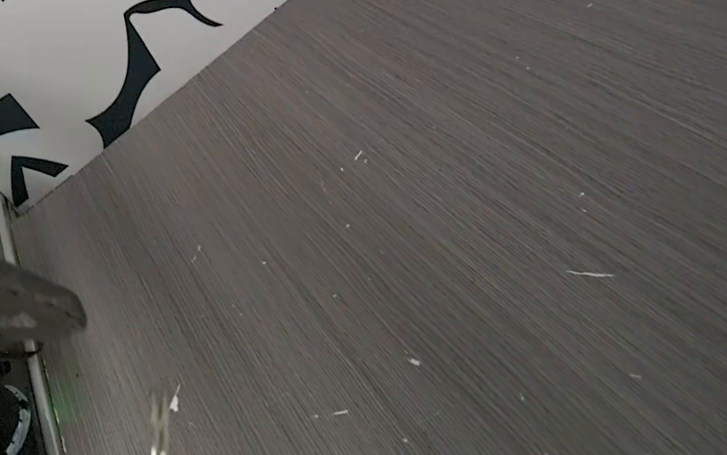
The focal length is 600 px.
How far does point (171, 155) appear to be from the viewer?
608 mm

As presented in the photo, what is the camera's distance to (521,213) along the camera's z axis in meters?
0.475

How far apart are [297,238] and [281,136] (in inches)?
4.61

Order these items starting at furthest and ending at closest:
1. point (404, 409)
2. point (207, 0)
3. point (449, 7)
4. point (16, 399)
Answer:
point (207, 0) > point (449, 7) > point (16, 399) > point (404, 409)

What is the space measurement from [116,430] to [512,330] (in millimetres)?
291

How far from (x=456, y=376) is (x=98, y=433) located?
26.9 cm

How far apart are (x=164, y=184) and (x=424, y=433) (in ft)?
1.081

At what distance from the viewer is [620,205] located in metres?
0.464

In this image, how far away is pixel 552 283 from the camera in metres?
0.445

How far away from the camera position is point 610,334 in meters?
0.421

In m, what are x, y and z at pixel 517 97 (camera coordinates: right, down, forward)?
(0.112, -0.098, 0.533)

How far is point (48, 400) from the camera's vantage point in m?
0.479

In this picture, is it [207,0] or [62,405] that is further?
[207,0]

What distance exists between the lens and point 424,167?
51.7 centimetres

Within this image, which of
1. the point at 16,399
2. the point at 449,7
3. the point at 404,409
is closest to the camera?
the point at 404,409

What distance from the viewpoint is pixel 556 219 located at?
0.467 m

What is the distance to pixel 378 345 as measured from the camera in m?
0.447

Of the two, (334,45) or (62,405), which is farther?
(334,45)

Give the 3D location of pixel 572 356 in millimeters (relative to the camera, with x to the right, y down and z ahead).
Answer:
(110, 67, 418)

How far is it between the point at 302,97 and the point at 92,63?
27.1 centimetres

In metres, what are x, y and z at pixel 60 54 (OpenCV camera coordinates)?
(-0.348, -0.188, 0.623)

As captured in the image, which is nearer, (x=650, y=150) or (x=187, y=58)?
(x=650, y=150)

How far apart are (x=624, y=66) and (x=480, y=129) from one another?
10.5cm
